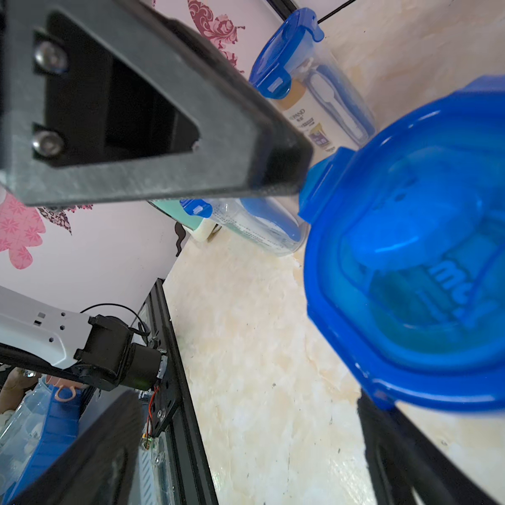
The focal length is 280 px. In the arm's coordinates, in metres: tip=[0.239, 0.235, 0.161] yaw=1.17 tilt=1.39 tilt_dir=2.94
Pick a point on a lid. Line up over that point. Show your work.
Lid: pixel (471, 176)
Going straight down, the gripper lands at: (449, 480)
Gap right in the image: about 0.084 m
Gap up in the image: about 0.024 m
Image right, in the arm's axes = (cos(yaw), sin(yaw)) = (cos(1.17), sin(1.17)) = (0.390, 0.921)
Image up, in the arm's axes = (-sin(yaw), cos(yaw)) = (-0.921, 0.390)
Move = gap right * image right + gap up * image up = 0.084 * (0.390, 0.921) + 0.024 * (-0.921, 0.390) = (0.011, 0.087) m
New position = tip + move = (0.239, 0.235) + (0.011, 0.087) = (0.250, 0.322) m
Distance to move = sqrt(0.011^2 + 0.087^2) = 0.088 m
Already lined up (within 0.02 m)? 0.088 >= 0.02, so no
